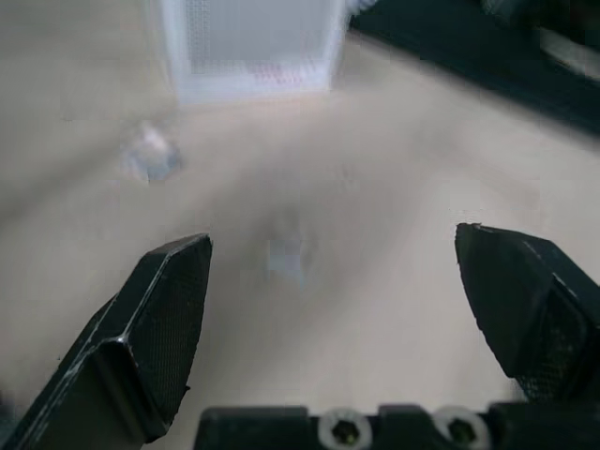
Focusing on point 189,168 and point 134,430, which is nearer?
point 134,430

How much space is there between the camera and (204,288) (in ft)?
0.32

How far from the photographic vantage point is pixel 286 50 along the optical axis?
1.123ft

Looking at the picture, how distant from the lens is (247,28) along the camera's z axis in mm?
315

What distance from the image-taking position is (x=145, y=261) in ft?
0.24

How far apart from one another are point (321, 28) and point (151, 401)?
348 millimetres

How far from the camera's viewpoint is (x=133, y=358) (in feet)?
0.20

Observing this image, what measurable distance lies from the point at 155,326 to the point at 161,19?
11.94 inches

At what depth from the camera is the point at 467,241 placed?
9.5 cm

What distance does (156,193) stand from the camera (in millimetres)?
285

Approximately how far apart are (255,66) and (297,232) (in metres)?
0.17

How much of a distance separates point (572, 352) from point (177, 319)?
0.07m

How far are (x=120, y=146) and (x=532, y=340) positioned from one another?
314 millimetres

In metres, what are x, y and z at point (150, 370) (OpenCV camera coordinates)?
(-0.025, 0.026, 0.065)

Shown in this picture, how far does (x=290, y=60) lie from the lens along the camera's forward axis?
351 mm

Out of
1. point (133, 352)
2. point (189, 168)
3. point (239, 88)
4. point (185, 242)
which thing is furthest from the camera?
point (239, 88)

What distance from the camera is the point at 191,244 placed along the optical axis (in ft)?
0.29

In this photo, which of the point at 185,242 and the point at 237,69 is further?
the point at 237,69

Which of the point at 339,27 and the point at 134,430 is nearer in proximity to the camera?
the point at 134,430

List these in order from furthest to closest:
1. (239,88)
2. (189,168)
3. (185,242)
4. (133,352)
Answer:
(239,88) → (189,168) → (185,242) → (133,352)

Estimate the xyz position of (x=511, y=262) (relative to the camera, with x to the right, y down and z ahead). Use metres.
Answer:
(0.045, 0.008, 0.076)

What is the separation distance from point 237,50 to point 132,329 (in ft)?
1.04

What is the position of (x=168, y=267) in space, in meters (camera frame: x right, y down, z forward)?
(-0.025, 0.009, 0.074)
